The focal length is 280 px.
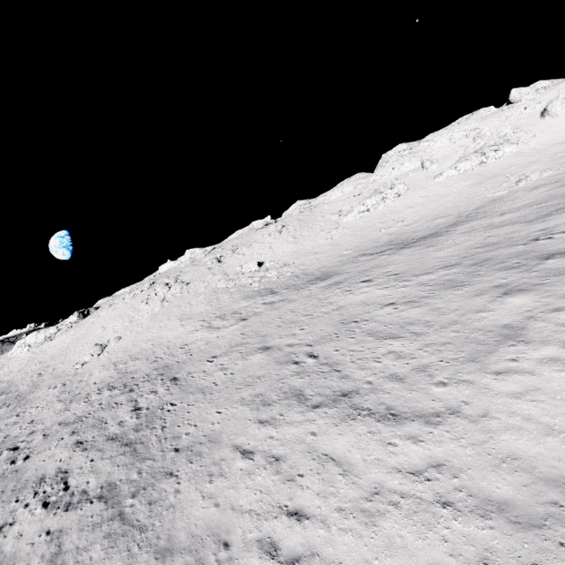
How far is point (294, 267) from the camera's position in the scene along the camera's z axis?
3731 cm

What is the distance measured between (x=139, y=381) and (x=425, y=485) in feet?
65.4

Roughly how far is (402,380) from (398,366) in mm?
858

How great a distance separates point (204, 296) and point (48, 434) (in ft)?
69.3

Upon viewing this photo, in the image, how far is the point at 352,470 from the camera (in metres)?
8.77

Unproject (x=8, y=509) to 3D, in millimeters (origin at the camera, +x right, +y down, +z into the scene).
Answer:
(-11818, 9801, 12180)

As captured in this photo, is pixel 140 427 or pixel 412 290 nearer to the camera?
pixel 140 427

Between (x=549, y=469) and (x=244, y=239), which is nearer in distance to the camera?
(x=549, y=469)

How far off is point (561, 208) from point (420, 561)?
1013 inches

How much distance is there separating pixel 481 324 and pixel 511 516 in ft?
26.1

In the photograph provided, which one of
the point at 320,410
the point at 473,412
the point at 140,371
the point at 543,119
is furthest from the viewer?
the point at 543,119

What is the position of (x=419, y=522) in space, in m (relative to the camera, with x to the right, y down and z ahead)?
(3.37, 5.89, 6.94)

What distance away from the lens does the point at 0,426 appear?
23.6 m

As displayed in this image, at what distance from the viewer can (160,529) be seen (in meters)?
9.07

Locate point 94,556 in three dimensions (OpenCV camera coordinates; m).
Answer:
(-5.94, 8.63, 8.90)

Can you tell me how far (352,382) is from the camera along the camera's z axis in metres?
12.5

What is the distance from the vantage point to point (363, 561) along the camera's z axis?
21.7 ft

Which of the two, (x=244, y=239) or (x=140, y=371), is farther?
(x=244, y=239)

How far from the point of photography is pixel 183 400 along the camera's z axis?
16.0 metres

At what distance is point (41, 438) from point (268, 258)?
1237 inches

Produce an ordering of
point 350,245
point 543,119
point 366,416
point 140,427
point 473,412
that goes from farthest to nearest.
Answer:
point 543,119 → point 350,245 → point 140,427 → point 366,416 → point 473,412

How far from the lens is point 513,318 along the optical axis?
1206cm

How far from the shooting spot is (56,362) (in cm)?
3553
